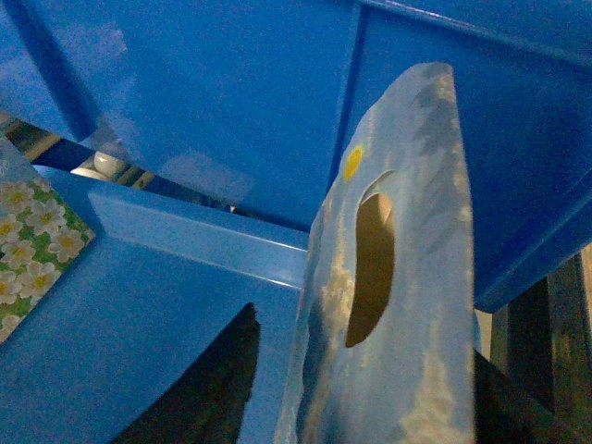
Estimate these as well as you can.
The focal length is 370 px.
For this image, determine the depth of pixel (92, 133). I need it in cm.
24.2 cm

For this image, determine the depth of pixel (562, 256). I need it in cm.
16.5 cm

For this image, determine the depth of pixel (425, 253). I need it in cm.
6.6 cm

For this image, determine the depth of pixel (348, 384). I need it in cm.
7.5 cm

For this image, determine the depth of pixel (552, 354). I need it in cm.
20.3 cm

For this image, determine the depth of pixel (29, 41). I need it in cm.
19.7 cm

